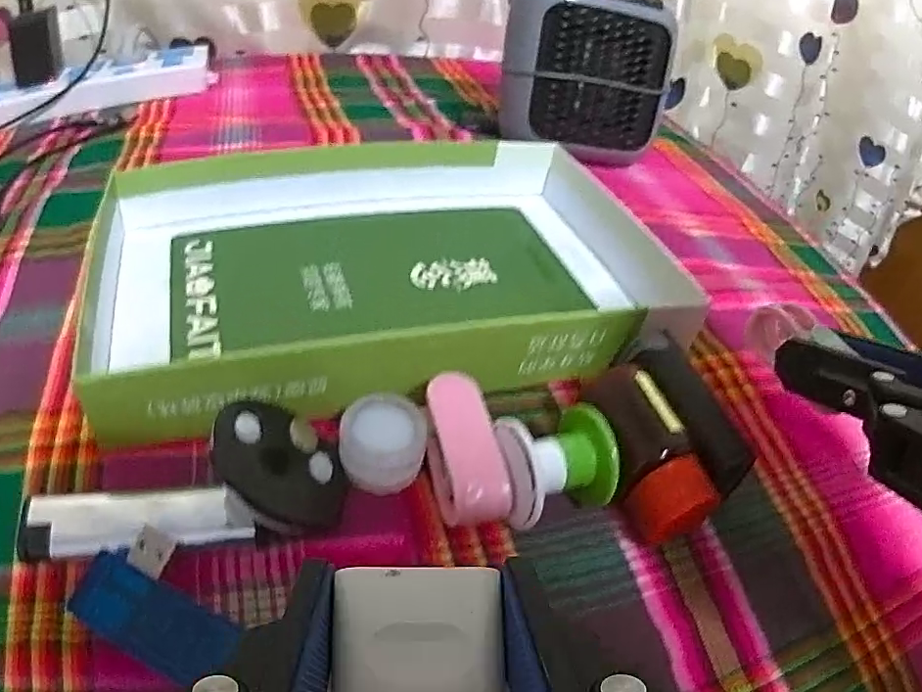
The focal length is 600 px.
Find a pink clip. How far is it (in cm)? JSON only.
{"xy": [469, 472], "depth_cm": 17.3}
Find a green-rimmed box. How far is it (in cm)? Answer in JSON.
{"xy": [300, 277], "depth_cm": 25.6}
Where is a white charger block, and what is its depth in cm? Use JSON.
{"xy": [414, 635], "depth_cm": 10.2}
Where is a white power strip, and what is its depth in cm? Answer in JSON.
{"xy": [180, 69], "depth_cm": 39.8}
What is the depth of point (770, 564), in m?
0.18
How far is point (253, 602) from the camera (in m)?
0.16
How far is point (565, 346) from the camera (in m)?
0.21
